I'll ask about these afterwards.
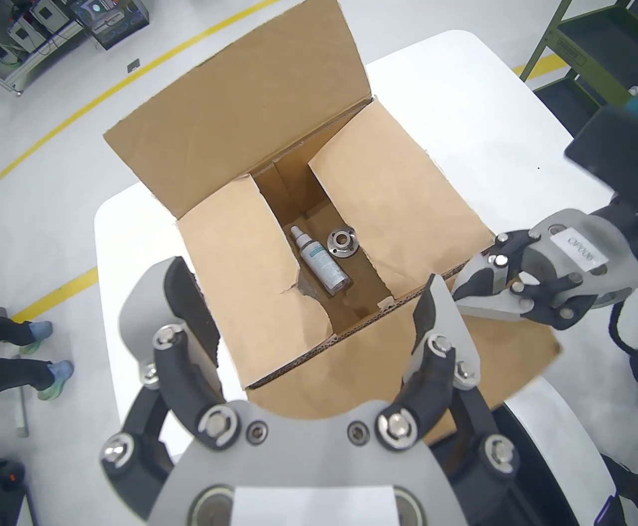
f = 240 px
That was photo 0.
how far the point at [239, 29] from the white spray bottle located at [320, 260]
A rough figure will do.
2.09 m.
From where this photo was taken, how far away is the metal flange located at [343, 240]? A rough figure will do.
0.40 m.
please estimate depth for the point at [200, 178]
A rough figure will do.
0.29 m.
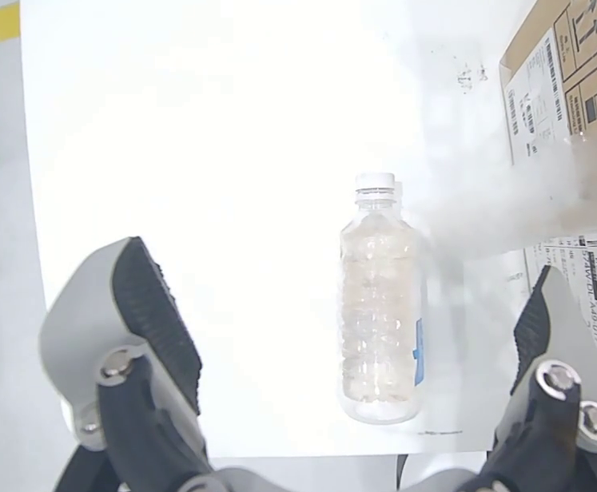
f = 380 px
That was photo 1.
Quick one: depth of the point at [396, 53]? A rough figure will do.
0.30 m.
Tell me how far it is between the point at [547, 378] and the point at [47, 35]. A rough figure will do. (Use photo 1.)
0.47 m.
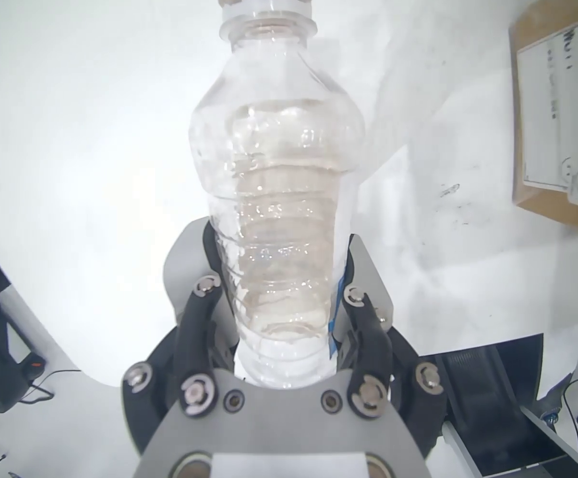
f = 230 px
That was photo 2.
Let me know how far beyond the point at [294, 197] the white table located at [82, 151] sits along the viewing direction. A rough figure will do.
0.08 m.
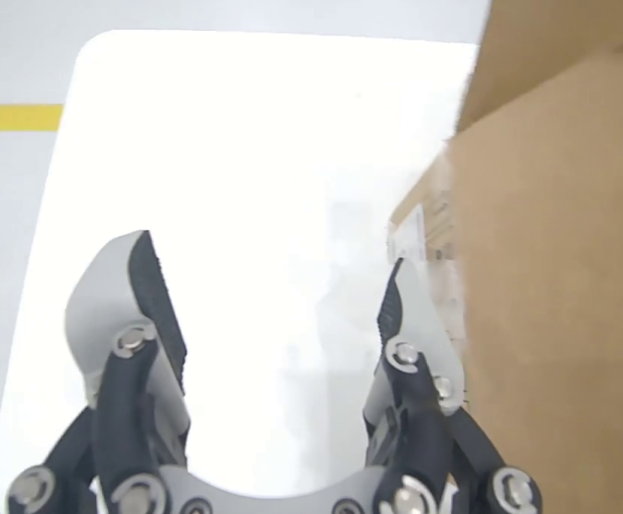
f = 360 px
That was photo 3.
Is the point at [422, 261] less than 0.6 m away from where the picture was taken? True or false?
True.
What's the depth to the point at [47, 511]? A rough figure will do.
0.06 m.
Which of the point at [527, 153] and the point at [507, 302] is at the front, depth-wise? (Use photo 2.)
The point at [527, 153].
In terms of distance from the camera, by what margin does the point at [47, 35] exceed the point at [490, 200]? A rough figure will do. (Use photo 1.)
0.08 m.
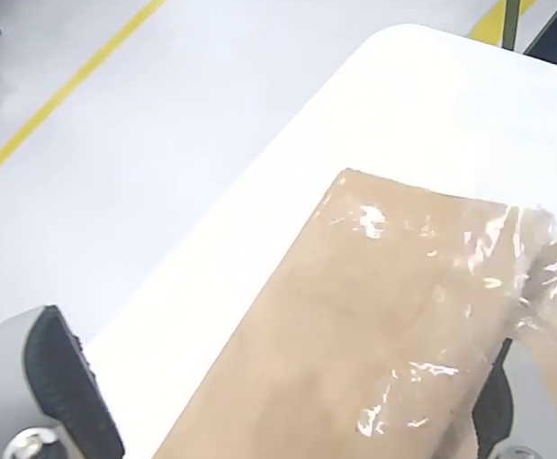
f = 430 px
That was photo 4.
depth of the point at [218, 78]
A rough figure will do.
1.72 m.
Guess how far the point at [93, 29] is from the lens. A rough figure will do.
2.26 m.
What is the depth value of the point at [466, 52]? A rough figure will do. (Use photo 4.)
0.51 m.
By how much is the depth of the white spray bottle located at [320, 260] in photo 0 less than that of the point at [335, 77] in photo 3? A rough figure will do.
0.08 m.
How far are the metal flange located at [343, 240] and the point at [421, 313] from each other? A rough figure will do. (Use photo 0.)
0.29 m.
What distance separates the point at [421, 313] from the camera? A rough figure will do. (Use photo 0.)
0.11 m.
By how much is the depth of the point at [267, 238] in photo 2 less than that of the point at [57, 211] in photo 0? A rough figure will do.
1.42 m.
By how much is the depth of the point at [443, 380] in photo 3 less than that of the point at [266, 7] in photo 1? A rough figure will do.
0.23 m.
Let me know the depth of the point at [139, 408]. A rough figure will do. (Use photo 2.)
0.06 m.
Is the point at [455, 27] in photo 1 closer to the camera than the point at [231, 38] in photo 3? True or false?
True.
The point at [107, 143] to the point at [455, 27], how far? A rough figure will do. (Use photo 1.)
0.32 m.
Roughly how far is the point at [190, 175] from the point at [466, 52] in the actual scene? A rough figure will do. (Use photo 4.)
1.11 m.
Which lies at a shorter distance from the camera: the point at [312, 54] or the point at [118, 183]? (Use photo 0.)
The point at [312, 54].
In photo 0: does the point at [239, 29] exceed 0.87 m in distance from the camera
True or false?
True.
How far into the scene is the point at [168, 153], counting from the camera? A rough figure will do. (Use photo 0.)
0.27 m.
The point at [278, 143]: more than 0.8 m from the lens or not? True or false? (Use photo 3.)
False.
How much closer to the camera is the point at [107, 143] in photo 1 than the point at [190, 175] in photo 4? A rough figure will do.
1.13 m.
